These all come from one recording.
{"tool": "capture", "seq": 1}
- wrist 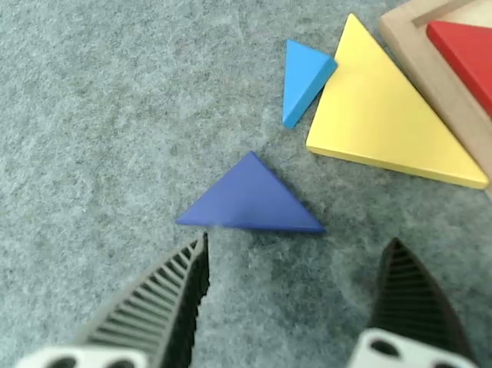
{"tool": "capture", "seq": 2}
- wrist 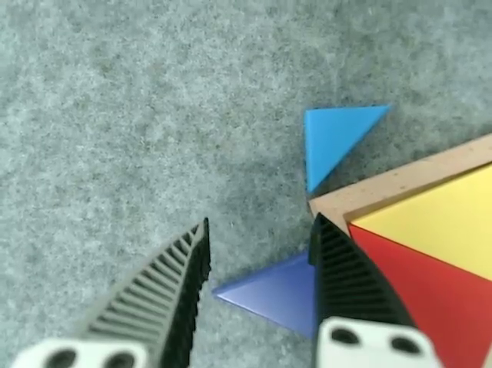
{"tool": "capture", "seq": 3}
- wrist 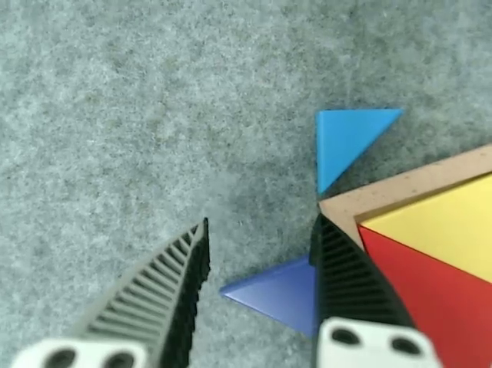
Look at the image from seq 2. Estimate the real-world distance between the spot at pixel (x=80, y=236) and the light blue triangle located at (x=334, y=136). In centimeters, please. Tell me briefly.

Around 12.4 cm.

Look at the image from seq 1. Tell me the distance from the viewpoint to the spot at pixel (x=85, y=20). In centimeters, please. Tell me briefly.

Looks like 23.3 cm.

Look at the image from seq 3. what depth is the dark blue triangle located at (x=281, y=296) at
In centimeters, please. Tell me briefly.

It's roughly 14.5 cm from the lens.

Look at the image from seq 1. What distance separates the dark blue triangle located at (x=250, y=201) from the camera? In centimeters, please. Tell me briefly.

14.8 cm or so.

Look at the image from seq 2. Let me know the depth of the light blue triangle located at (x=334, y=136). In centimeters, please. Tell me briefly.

Roughly 14.3 cm from the viewpoint.

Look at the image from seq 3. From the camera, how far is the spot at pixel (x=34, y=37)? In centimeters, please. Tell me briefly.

Roughly 17.2 cm.

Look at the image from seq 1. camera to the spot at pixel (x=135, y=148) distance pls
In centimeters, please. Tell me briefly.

18.8 cm from the camera.

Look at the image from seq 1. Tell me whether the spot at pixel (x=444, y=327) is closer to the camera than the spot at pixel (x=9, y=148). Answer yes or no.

yes

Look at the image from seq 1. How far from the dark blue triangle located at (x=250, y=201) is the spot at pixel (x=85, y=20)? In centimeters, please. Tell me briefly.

Around 18.2 cm.

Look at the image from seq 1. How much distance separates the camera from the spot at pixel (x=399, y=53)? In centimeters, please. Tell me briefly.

Around 15.6 cm.

